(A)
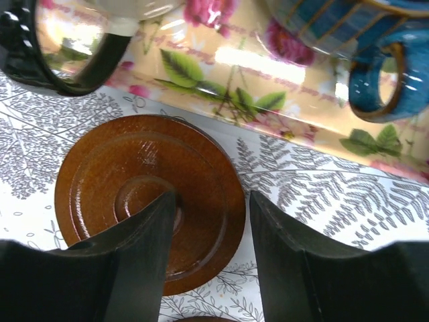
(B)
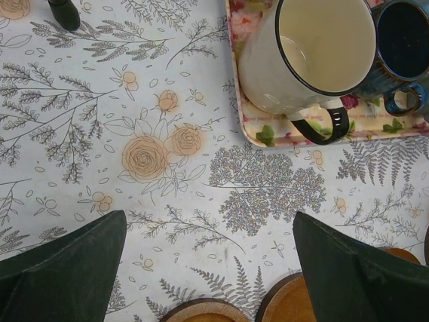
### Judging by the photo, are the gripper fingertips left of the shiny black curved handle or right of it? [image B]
left

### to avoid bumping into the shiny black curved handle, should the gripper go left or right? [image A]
right

